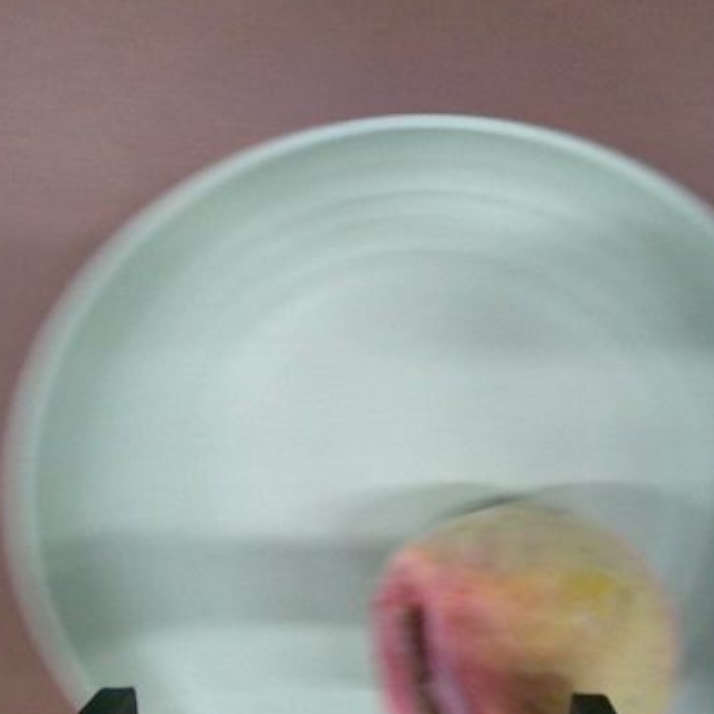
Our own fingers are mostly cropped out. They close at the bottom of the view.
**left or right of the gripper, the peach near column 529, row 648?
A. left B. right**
B.

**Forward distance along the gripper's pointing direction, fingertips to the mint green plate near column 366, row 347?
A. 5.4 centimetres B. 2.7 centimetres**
A.

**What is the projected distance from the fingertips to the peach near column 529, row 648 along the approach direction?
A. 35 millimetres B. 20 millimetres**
B.

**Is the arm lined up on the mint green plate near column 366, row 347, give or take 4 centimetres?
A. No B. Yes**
A.

